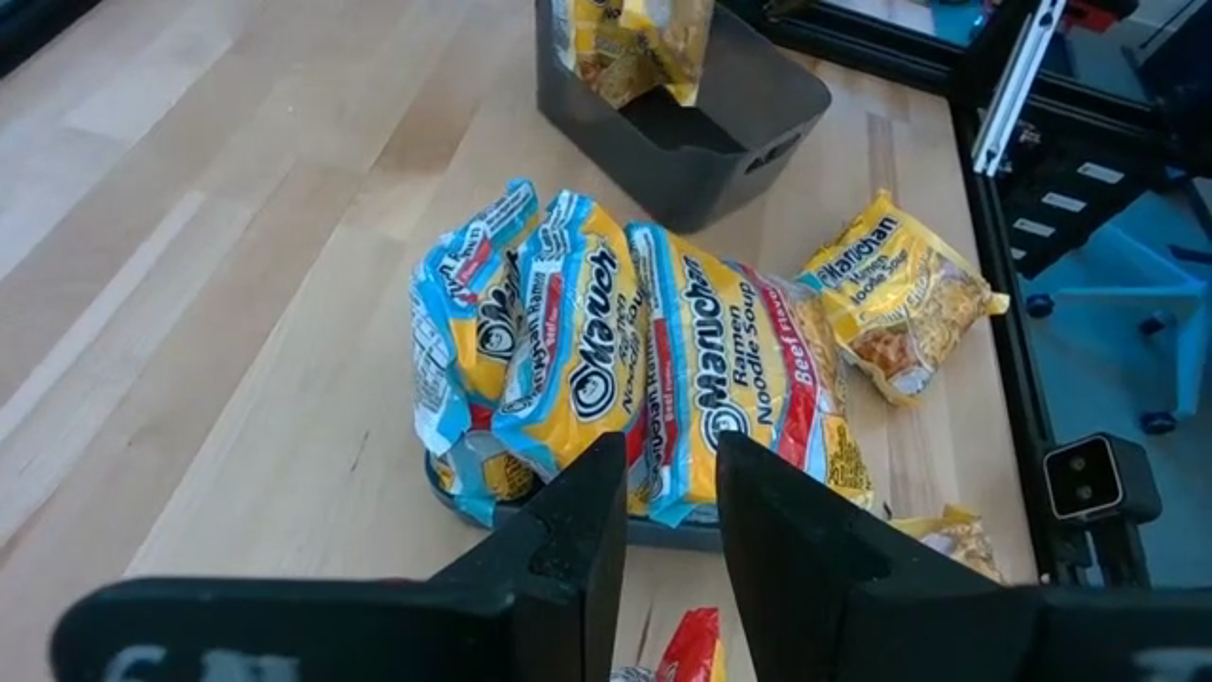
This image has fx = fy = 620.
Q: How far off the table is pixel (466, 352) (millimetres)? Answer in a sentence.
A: Its height is 125 millimeters.
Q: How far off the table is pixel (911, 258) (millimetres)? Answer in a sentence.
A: Its height is 40 millimeters.
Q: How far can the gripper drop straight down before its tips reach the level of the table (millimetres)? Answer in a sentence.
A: I'd estimate 223 millimeters.
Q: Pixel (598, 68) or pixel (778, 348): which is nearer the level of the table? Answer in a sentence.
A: Pixel (598, 68) is lower.
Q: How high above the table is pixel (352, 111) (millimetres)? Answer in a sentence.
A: Its height is 0 millimeters.
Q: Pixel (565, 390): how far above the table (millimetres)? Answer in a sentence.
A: Its height is 139 millimeters.
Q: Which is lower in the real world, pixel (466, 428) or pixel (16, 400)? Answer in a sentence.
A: Pixel (16, 400) is lower.
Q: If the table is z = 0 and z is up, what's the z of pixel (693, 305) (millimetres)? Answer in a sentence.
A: It's 123 millimeters up.
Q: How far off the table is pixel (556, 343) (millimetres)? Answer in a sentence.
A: It's 140 millimeters up.
